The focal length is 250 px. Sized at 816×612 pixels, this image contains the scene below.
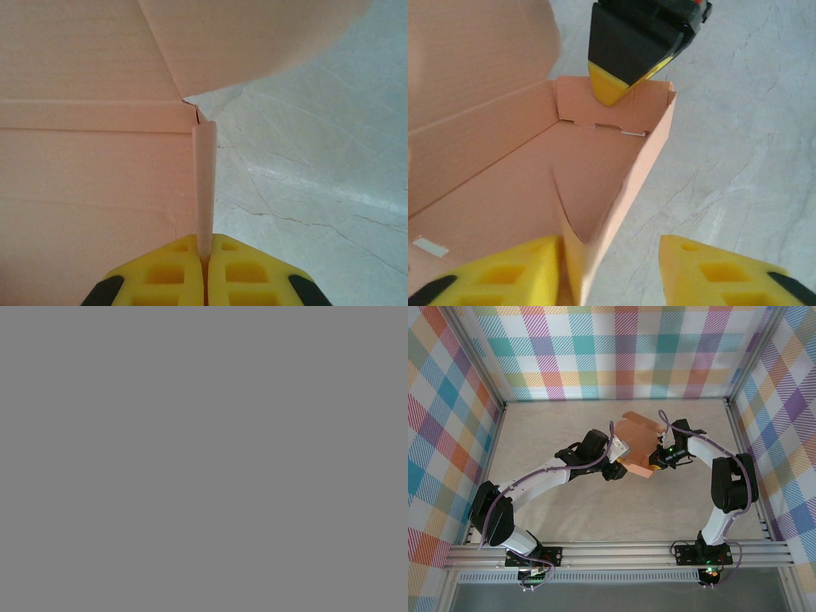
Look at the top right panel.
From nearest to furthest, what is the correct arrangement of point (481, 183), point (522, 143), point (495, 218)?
point (495, 218), point (481, 183), point (522, 143)

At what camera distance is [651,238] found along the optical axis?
24.8 centimetres

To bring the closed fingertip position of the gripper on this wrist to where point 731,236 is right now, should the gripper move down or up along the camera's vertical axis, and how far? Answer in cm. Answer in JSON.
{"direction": "down", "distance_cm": 5.1}

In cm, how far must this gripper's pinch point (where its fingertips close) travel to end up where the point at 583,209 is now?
4.7

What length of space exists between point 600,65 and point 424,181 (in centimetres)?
12.6

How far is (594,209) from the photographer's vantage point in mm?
137

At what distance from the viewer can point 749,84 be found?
0.33 meters

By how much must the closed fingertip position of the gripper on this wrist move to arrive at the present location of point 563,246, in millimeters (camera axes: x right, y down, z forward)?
(-17, -1, -1)

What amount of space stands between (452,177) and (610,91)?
117 millimetres

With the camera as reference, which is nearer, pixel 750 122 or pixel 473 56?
pixel 473 56

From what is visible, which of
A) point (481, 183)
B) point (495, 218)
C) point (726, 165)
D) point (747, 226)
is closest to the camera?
point (495, 218)

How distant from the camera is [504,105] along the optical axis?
0.567ft

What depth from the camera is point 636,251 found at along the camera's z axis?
0.24m

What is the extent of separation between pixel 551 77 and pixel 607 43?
147 mm

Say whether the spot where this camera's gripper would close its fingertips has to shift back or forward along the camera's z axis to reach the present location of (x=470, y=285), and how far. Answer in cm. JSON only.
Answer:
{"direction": "back", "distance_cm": 3.3}

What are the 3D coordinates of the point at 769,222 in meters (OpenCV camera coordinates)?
(0.175, 0.075, 0.269)

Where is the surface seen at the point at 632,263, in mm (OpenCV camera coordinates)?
(23, 105, 238)

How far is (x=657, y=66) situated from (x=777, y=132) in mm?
232

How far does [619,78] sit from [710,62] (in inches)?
8.65

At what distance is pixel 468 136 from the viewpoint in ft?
0.50

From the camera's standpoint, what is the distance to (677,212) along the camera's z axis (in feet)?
0.85

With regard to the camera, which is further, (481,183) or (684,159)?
(684,159)

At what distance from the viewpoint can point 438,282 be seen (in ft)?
0.20

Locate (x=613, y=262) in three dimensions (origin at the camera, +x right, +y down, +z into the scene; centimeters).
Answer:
(0.5, 10.2, 23.7)

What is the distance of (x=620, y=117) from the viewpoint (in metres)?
0.20

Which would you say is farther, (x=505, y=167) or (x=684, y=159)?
(x=684, y=159)

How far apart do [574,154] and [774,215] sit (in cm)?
23.7
